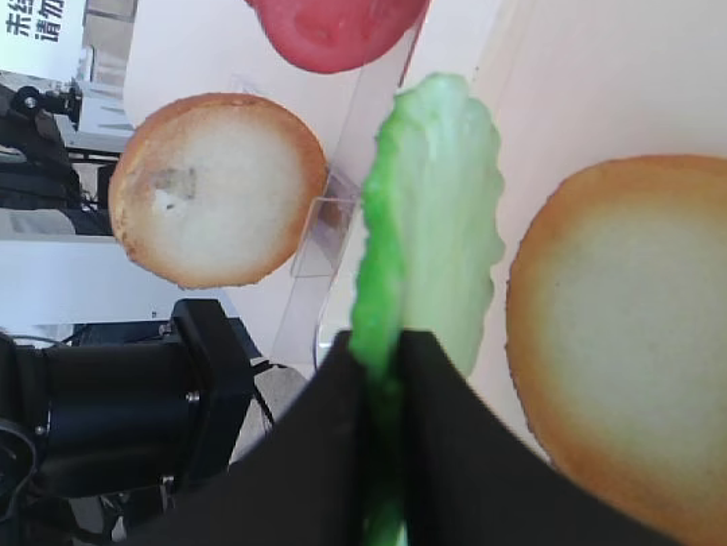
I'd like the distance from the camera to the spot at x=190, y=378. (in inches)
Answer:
17.2 inches
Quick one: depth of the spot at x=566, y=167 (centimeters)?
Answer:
20.7 centimeters
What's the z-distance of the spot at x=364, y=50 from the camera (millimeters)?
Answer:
250 millimeters
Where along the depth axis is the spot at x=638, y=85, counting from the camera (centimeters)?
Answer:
18.5 centimeters
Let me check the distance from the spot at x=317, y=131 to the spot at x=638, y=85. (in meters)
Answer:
0.187 meters
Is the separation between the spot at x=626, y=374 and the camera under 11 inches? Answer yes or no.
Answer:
yes
